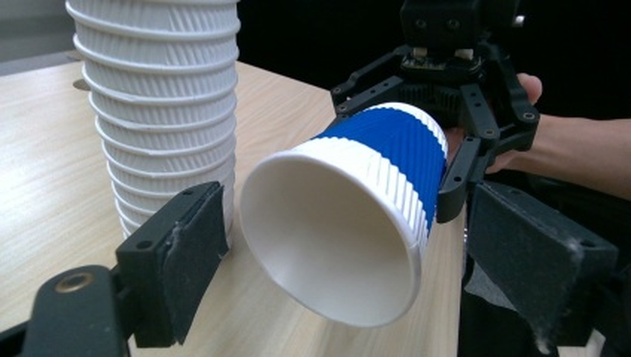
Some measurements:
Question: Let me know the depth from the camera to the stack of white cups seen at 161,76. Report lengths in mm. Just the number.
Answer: 149

